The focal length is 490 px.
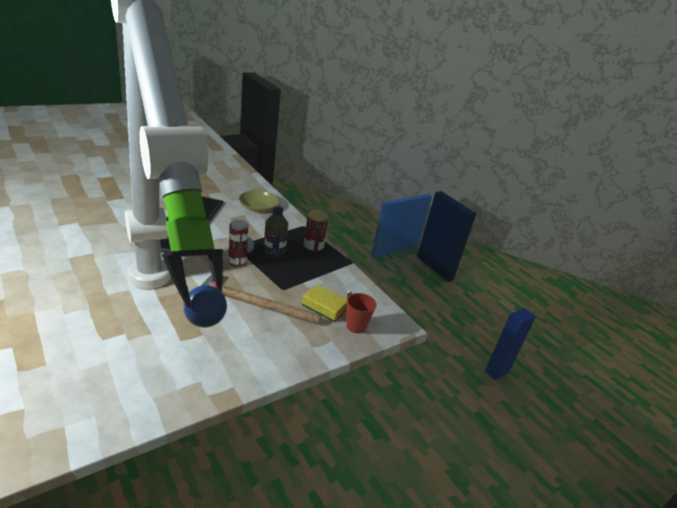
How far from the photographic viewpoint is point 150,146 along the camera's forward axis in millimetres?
730

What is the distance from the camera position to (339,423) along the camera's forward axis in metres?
2.173

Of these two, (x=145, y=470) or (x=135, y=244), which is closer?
(x=135, y=244)

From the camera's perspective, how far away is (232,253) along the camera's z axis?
55.43 inches

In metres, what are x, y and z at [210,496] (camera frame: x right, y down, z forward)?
(-0.476, 0.899, 1.815)

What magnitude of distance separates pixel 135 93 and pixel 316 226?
67.7cm

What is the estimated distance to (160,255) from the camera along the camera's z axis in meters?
1.292

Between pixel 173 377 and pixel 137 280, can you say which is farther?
pixel 137 280

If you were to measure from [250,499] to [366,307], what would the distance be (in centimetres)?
102.8

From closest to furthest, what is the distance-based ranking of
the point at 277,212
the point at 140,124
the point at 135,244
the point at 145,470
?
the point at 140,124 → the point at 135,244 → the point at 277,212 → the point at 145,470

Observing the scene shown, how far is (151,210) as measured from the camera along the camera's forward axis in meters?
1.177

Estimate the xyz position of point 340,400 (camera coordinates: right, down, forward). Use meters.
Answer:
(0.010, 0.684, 2.281)

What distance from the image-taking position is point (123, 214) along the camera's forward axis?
5.179ft

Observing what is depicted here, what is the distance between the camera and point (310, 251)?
1555mm

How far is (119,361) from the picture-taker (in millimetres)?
1079

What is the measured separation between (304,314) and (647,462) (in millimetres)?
1973

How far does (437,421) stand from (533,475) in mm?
448
